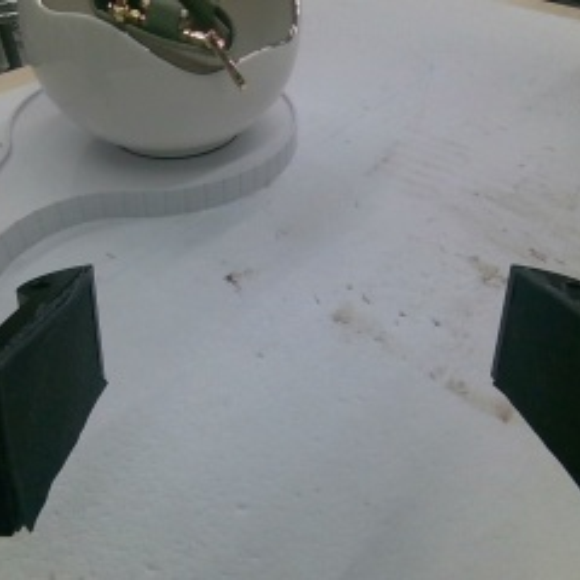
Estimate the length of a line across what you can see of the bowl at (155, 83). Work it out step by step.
Real span ≈ 11.5 cm
Edge pixels: (39, 78), (286, 78)
Span in the image = 286 - 39 = 247 px
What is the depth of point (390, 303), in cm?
22.3
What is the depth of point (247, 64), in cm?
22.8
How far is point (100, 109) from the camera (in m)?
0.24
